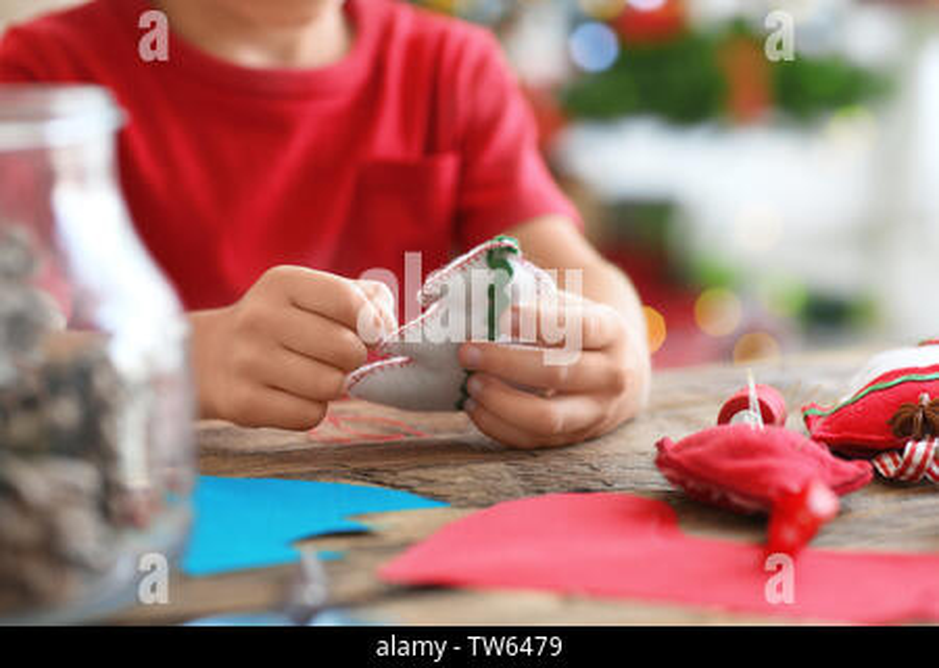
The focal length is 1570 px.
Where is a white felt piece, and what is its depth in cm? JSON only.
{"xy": [449, 328], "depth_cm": 65.9}
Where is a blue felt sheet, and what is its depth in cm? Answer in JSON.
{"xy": [276, 518], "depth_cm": 59.3}
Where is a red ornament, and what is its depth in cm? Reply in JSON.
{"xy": [762, 476], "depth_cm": 57.7}
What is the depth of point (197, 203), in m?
0.956
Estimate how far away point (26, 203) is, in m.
0.505
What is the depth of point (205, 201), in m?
0.958
